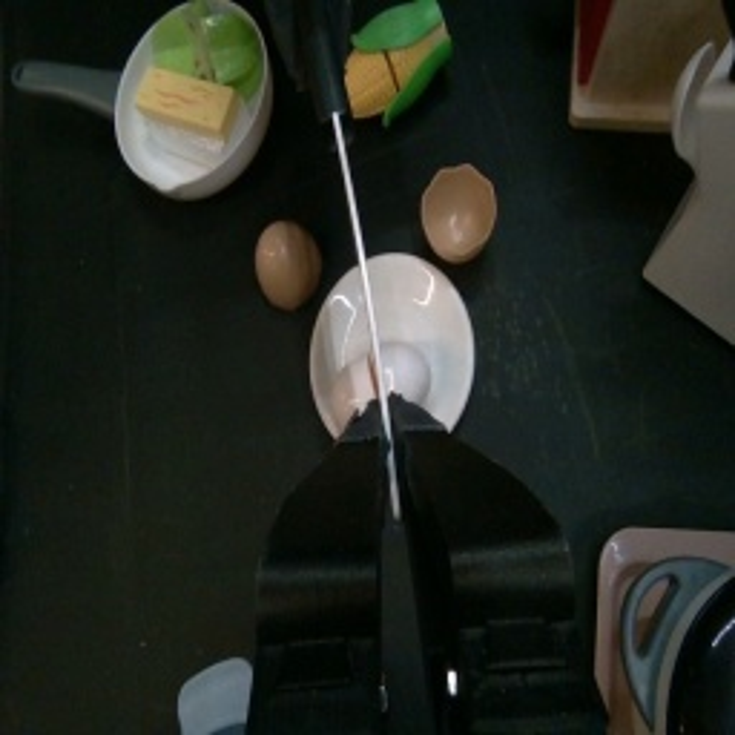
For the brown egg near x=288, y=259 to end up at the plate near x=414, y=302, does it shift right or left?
right
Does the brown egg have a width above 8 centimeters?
no
